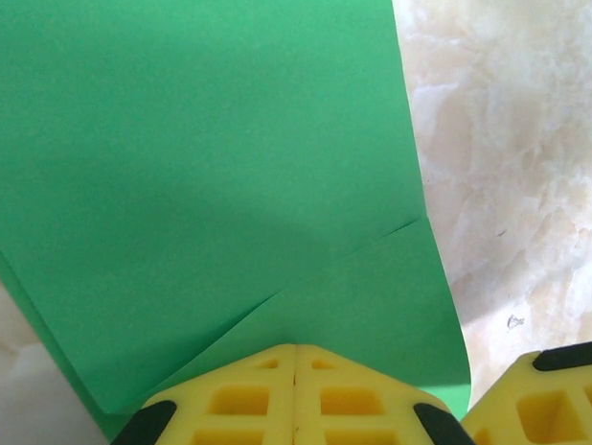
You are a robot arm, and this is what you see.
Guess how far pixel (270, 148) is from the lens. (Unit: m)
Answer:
About 0.08 metres
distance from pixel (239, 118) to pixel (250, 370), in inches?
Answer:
About 2 inches
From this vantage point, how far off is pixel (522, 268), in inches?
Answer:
About 6 inches
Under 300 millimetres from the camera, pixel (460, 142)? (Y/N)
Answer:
Y
